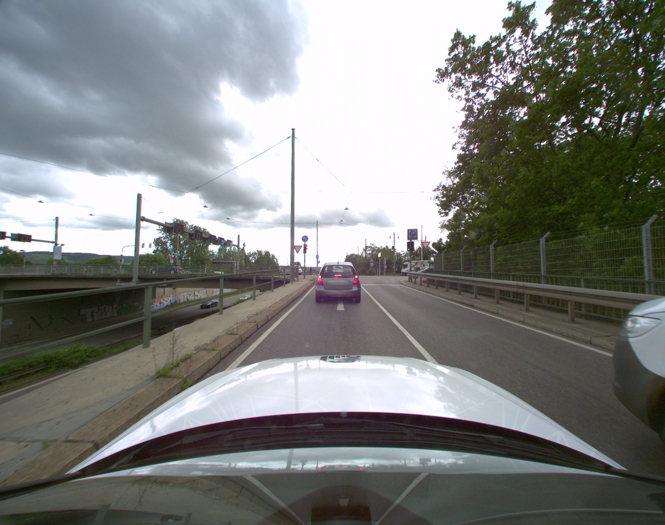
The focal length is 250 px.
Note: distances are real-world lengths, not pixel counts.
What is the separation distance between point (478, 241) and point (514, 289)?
25.3ft

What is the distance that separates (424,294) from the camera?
12295mm

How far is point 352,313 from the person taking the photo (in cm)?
743

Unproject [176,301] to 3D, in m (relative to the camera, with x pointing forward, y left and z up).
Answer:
(53.72, 34.65, -8.58)

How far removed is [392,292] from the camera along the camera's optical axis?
13.0 meters

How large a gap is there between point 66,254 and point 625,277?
69687mm

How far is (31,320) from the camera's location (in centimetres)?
2729

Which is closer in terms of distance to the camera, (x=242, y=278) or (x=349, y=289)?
(x=349, y=289)

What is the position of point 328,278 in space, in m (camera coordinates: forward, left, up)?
(9.17, 0.31, -0.64)

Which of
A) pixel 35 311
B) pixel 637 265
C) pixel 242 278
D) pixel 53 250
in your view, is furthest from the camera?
pixel 53 250

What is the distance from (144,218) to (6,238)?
1380 inches

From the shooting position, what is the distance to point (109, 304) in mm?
36823

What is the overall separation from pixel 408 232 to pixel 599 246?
16300 millimetres

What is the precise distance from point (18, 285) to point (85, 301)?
8.67 m

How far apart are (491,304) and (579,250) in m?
2.91

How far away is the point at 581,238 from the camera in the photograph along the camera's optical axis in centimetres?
668

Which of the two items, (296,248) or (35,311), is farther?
(35,311)

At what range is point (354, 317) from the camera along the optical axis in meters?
6.90

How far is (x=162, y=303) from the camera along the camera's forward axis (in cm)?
4921

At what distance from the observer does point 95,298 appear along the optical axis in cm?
3474

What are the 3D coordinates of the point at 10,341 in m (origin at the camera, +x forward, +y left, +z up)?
(25.56, 33.55, -8.12)

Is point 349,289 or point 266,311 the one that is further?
point 349,289

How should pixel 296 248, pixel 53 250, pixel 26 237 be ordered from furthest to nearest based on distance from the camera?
pixel 53 250, pixel 26 237, pixel 296 248
